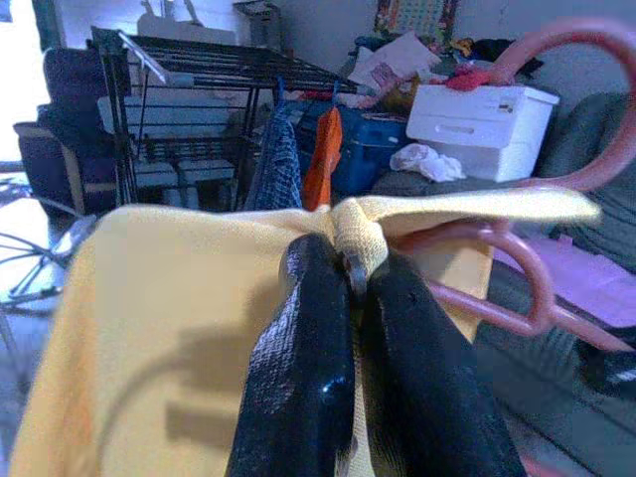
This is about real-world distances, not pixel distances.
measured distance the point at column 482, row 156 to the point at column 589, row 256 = 15 inches
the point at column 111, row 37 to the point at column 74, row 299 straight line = 51 inches
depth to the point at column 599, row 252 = 43 inches
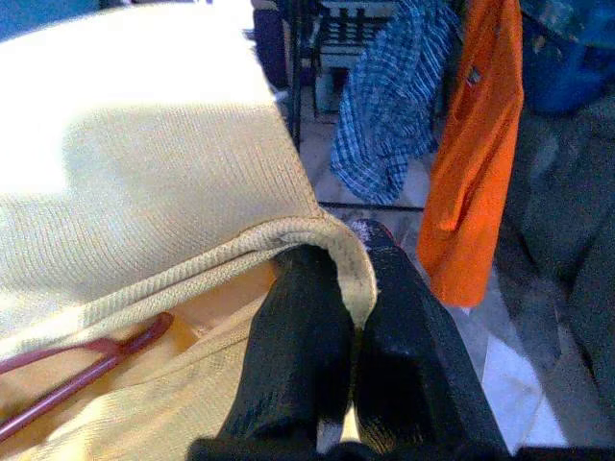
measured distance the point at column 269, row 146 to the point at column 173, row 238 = 1 inch
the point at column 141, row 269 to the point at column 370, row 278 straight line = 2 inches
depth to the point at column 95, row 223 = 3 inches
